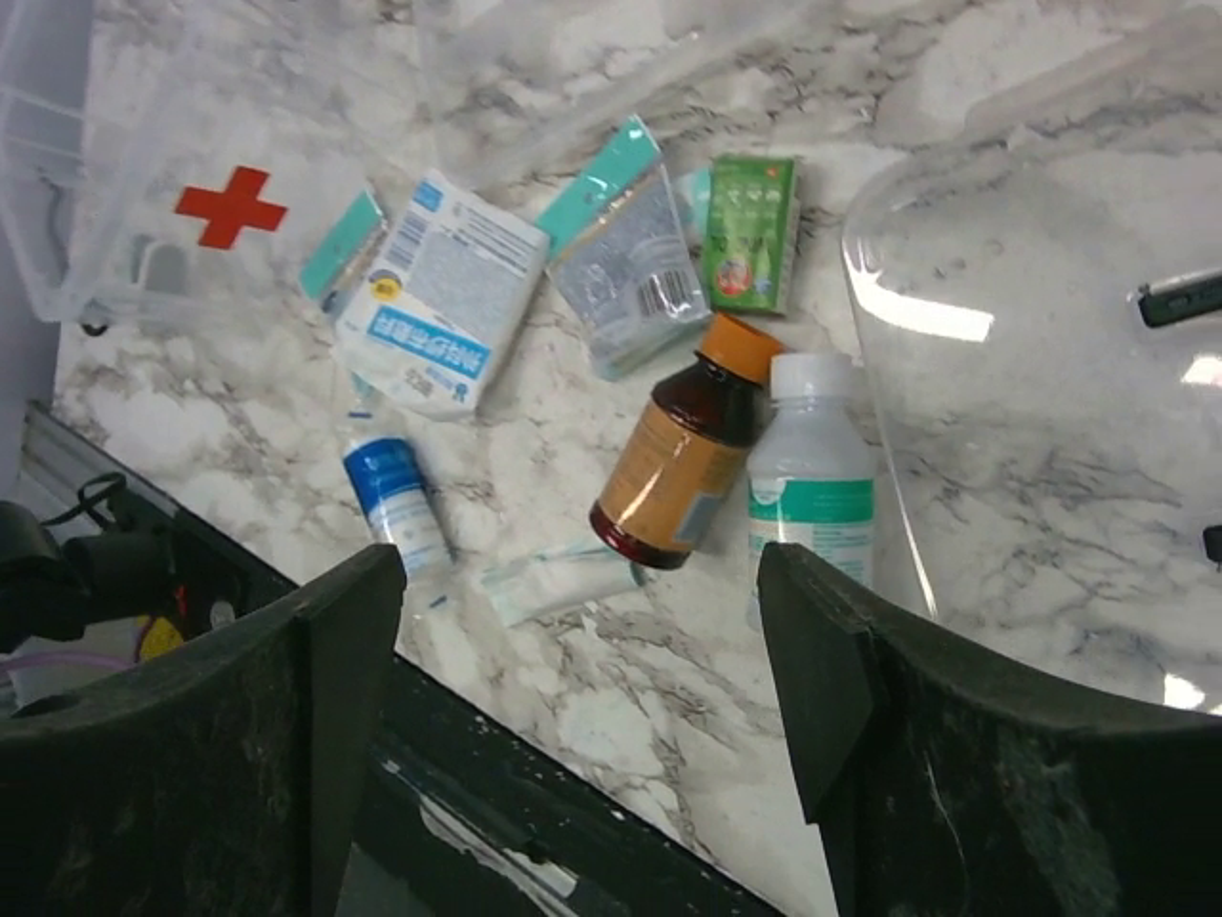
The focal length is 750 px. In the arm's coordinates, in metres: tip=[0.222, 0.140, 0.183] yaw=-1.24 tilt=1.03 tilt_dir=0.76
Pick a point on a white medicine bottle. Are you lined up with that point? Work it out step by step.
White medicine bottle: at (812, 463)
Going straight down, the gripper lands at: (800, 519)
Gap right in the picture ≈ 0.003 m
Gap up in the picture ≈ 0.019 m
Picture right, in the arm's axes = (cos(yaw), sin(yaw)) = (cos(-1.24), sin(-1.24)) = (0.325, -0.946)
Picture up, in the arm's axes = (-sin(yaw), cos(yaw)) = (0.946, 0.325)
Move = gap right * picture right + gap up * picture up = 0.003 * (0.325, -0.946) + 0.019 * (0.946, 0.325) = (0.019, 0.003) m
Target = tip + move = (0.222, 0.140) + (0.019, 0.003) = (0.241, 0.143) m
Distance to move = sqrt(0.019^2 + 0.003^2) = 0.019 m
Lined up (within 0.02 m)? 0.019 < 0.02, so yes
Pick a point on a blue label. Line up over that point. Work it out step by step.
Blue label: at (392, 325)
Going straight down, the gripper lands at: (800, 519)
Gap right in the picture ≈ -0.218 m
Gap up in the picture ≈ 0.093 m
Picture right, in the arm's axes = (cos(yaw), sin(yaw)) = (cos(-1.24), sin(-1.24)) = (0.325, -0.946)
Picture up, in the arm's axes = (-sin(yaw), cos(yaw)) = (0.946, 0.325)
Move = gap right * picture right + gap up * picture up = -0.218 * (0.325, -0.946) + 0.093 * (0.946, 0.325) = (0.017, 0.236) m
Target = tip + move = (0.222, 0.140) + (0.017, 0.236) = (0.239, 0.376) m
Distance to move = sqrt(0.017^2 + 0.236^2) = 0.237 m
Lined up before moving (within 0.02 m)? 0.237 >= 0.02, so no
